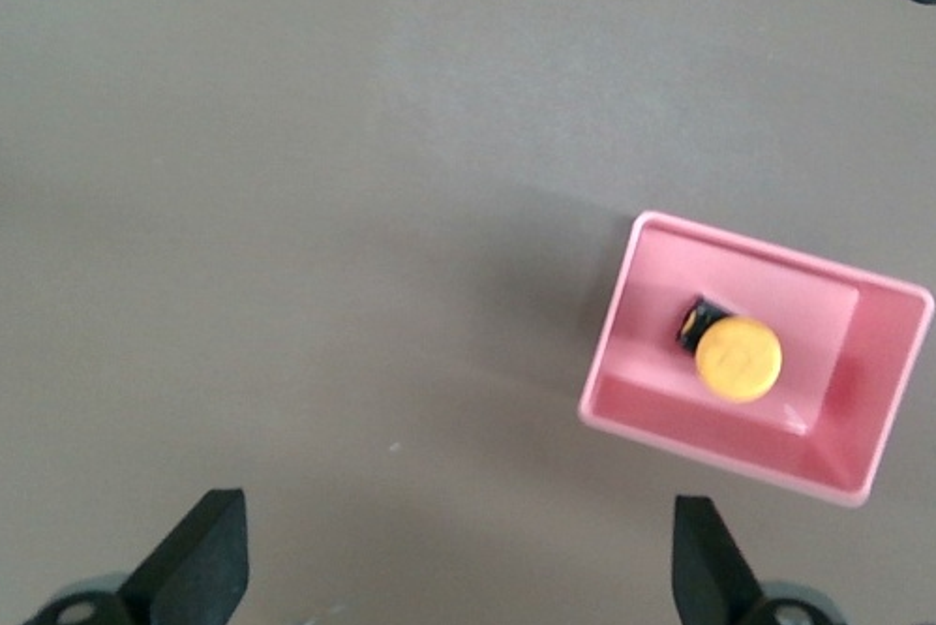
To center on the yellow button, the arm must translate right.
